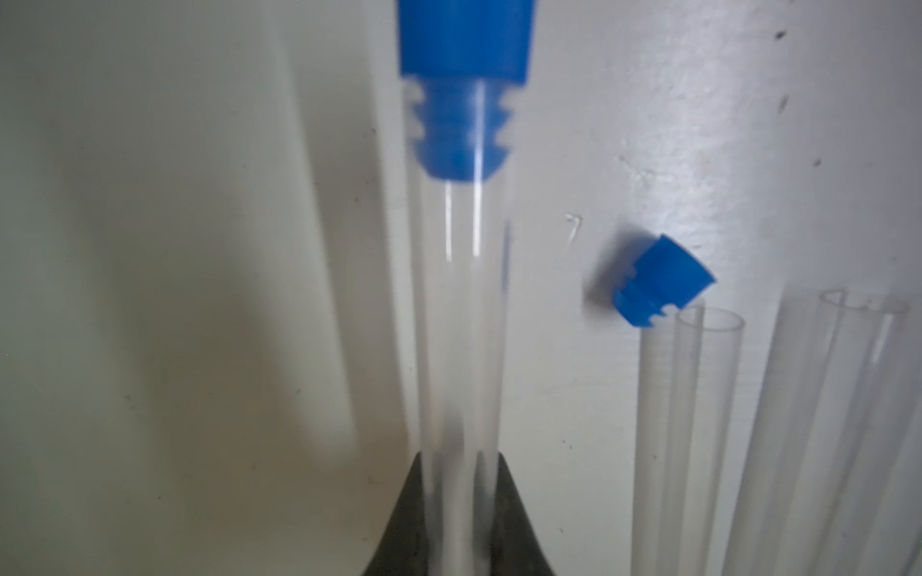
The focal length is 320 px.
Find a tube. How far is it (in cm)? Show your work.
Location: (689, 351)
Opposite edges: (637, 436), (723, 449)
Size in the image = √((723 − 637)² + (449 − 436)²) = 87 px
Actual size ≈ 2.9 cm
Depth = focal length × actual size ÷ size in the image = 320 × 2.9 ÷ 87 = 10.7 cm
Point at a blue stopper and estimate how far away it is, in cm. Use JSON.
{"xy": [670, 279], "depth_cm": 8.0}
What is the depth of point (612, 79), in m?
0.08
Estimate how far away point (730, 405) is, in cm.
10.2
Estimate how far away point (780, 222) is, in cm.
8.6
